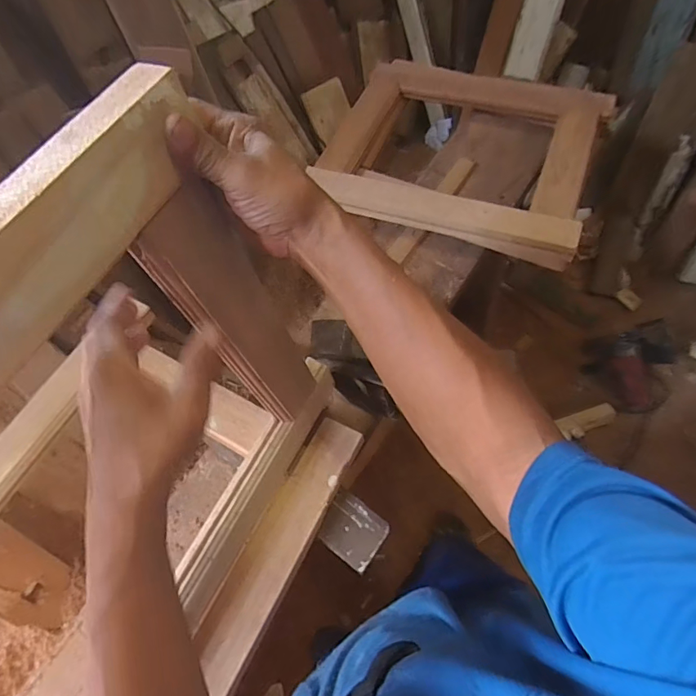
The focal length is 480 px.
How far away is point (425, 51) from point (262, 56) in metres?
0.57

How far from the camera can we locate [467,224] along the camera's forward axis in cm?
79.9

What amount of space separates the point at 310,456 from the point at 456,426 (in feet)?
1.20

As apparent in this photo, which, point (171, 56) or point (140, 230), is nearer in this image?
point (140, 230)

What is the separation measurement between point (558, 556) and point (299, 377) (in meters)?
0.38

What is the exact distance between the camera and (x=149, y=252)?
13.26 inches

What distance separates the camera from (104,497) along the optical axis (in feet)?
0.96

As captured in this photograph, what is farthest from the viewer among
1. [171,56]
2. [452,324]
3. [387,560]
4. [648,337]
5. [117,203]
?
[648,337]

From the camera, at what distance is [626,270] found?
1590 mm

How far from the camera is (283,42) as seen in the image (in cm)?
142.0

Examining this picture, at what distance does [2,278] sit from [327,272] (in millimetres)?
197

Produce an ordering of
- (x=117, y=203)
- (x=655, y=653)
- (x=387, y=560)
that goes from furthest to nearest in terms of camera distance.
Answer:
(x=387, y=560) → (x=117, y=203) → (x=655, y=653)

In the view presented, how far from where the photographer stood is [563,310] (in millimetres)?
1490

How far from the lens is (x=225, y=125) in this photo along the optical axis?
33.6cm

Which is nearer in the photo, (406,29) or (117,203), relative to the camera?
(117,203)

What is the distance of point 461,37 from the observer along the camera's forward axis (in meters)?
1.54

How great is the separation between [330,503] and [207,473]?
8.48 inches

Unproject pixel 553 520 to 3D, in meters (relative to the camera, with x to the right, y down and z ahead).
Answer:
(0.119, 0.100, 0.276)

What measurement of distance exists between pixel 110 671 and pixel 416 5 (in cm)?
183.8

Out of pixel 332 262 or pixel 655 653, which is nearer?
pixel 655 653

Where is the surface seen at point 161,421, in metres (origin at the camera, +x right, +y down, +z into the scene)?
(-0.116, 0.046, 0.297)

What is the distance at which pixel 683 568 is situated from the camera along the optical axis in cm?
22.6

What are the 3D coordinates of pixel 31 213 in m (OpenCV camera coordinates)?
(-0.170, -0.072, 0.255)
